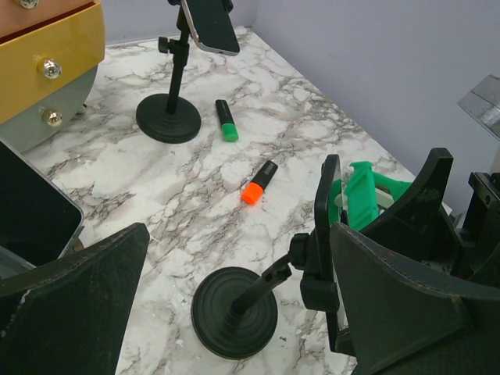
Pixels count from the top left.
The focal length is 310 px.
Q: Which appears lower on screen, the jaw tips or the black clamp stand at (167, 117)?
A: the jaw tips
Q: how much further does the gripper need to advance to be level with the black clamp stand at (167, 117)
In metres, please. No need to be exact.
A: 0.35m
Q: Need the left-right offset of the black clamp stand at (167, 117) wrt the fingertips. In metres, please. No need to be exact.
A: 0.14m left
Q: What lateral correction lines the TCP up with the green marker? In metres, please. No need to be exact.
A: 0.03m left
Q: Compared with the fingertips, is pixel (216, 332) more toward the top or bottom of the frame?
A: bottom
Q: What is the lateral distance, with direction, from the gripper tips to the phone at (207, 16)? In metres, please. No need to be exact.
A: 0.05m left
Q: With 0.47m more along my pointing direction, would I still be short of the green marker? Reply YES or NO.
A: NO
